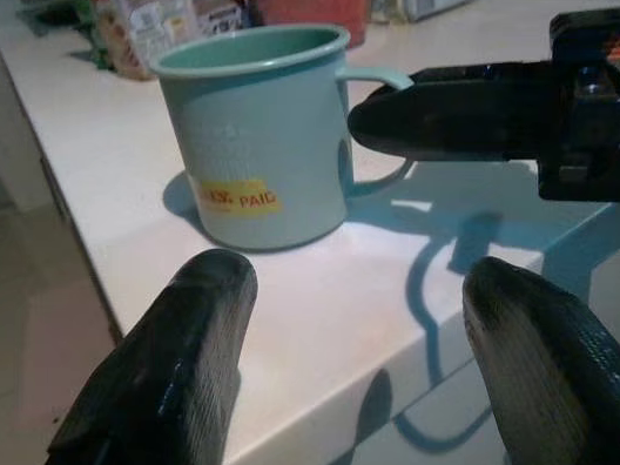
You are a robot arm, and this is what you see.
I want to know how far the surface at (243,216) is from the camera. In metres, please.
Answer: 0.205 metres
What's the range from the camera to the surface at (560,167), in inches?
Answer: 5.8 inches
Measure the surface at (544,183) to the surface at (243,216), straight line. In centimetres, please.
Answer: 11.6 centimetres
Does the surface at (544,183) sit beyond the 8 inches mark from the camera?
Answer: no
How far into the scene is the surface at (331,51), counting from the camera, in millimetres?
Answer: 177 millimetres
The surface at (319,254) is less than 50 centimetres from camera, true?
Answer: yes
